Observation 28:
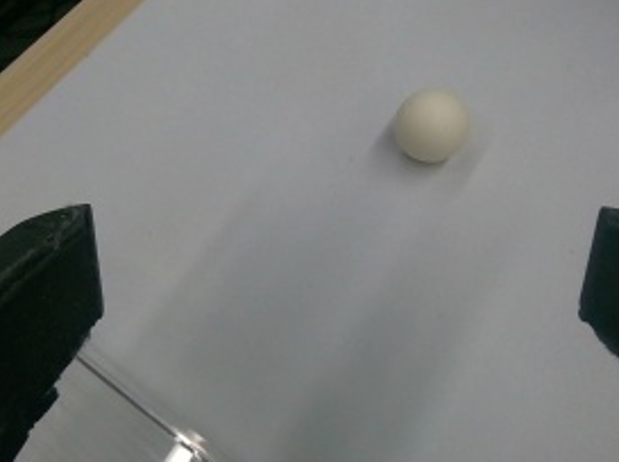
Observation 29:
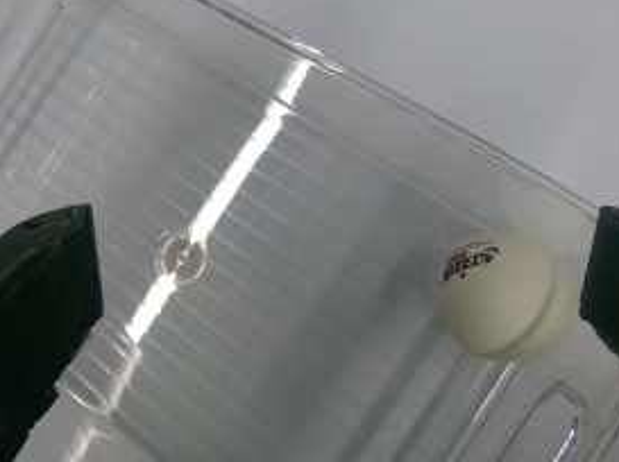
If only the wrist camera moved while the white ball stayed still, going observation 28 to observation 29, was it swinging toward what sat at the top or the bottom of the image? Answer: the top
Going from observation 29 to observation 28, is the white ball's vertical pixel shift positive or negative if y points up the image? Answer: positive
